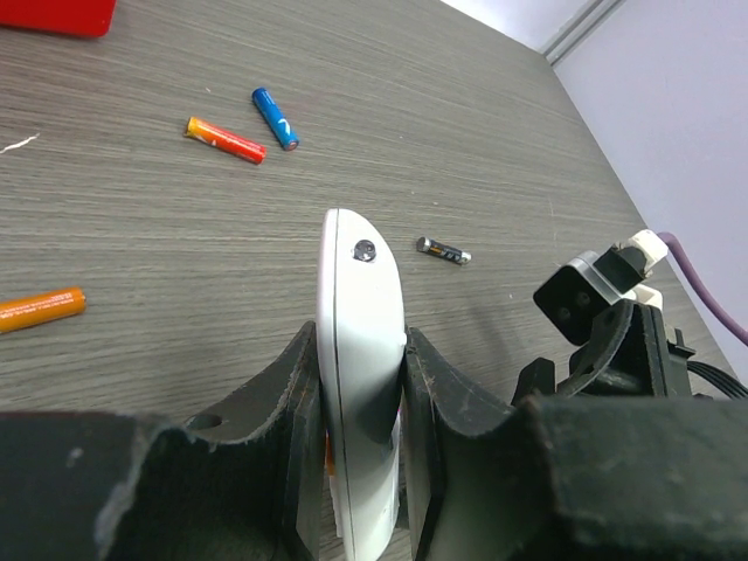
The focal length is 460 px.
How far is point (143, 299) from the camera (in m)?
0.192
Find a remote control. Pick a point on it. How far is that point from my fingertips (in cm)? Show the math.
Where the fingertips would meet: at (364, 339), depth ≈ 14.9 cm
Remote control: at (360, 286), depth ≈ 9.8 cm
Forward = object depth - fingertip depth = 9.8 - 14.9 = -5.1 cm
Right of the fingertips ≈ 0.0 cm
Down from the fingertips ≈ -1.7 cm
Straight-line distance = sqrt(forward^2 + right^2 + down^2) = sqrt((-5.1)^2 + 0.0^2 + (-1.7)^2) = 5.4 cm
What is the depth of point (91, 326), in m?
0.176
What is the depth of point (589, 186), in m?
0.559
